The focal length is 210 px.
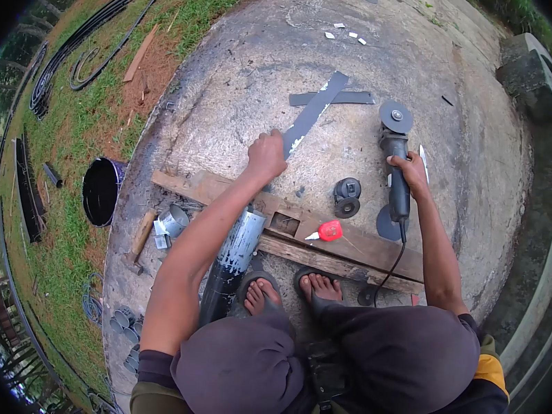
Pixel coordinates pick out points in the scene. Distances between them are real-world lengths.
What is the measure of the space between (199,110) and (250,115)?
139mm

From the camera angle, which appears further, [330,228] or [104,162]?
[104,162]

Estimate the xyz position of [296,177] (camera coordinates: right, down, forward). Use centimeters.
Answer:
(4.8, -7.1, 50.1)

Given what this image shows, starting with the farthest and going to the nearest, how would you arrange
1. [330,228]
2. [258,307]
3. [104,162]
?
[104,162] → [258,307] → [330,228]

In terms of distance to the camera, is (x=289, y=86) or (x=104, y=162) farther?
(x=104, y=162)

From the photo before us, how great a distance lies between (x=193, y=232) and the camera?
28.8 cm

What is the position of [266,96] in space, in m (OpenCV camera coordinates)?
(-0.027, -0.282, 0.488)

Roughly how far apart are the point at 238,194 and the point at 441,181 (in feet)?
1.794

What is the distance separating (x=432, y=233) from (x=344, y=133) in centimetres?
31.4

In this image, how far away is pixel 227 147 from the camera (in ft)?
1.643

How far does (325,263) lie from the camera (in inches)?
17.88

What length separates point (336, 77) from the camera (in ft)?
1.535

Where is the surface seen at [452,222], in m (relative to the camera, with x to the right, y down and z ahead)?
(0.524, 0.045, 0.468)

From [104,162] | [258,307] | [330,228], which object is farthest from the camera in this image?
[104,162]

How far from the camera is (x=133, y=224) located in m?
0.511

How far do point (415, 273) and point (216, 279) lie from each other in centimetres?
47.1

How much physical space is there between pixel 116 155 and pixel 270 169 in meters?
0.981

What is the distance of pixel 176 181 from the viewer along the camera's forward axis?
1.481ft

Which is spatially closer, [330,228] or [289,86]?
[330,228]

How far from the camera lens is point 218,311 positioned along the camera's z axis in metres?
0.411

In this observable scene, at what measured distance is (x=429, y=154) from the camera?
467 millimetres

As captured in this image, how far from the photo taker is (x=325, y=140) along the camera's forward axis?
0.490 meters

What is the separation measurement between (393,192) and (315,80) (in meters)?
0.341
